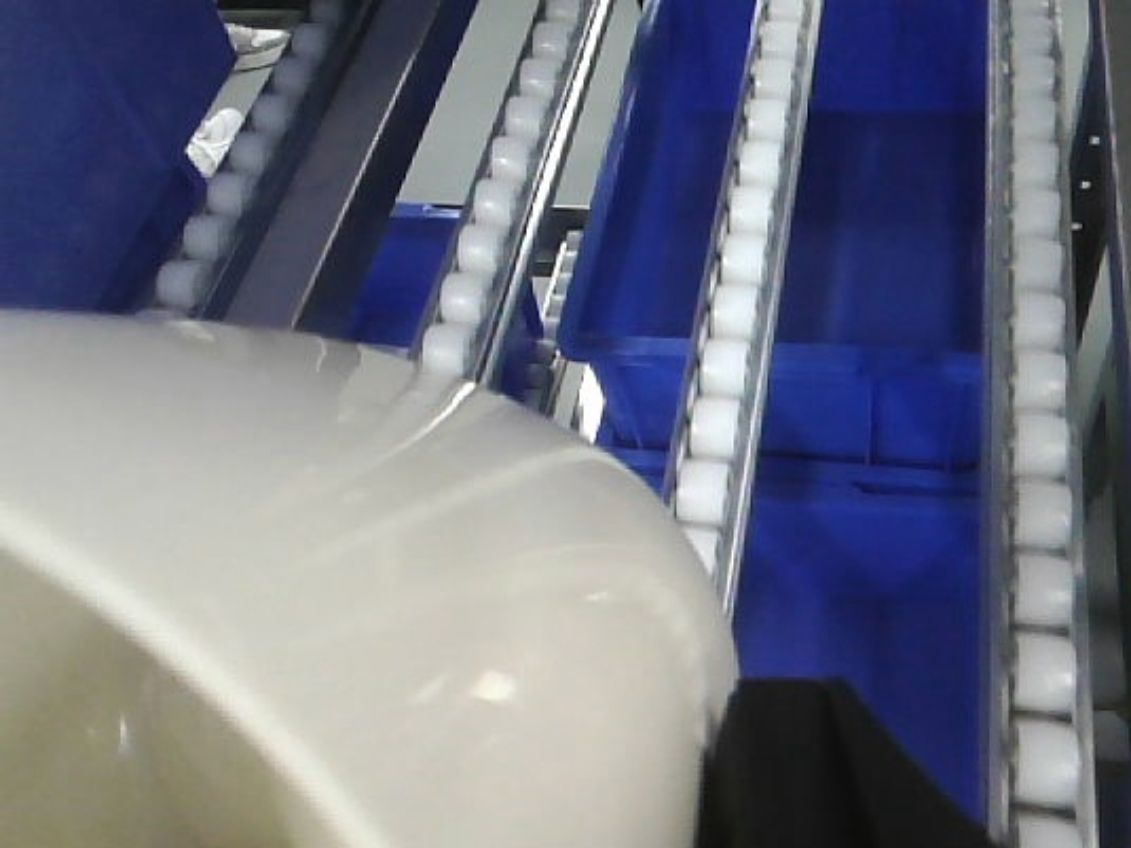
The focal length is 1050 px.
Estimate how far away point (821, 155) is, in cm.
103.4
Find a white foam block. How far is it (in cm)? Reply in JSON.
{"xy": [1045, 656], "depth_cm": 41.2}
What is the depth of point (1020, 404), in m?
0.493
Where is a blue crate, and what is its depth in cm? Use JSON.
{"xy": [110, 85], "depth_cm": 54.8}
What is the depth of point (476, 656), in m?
0.082
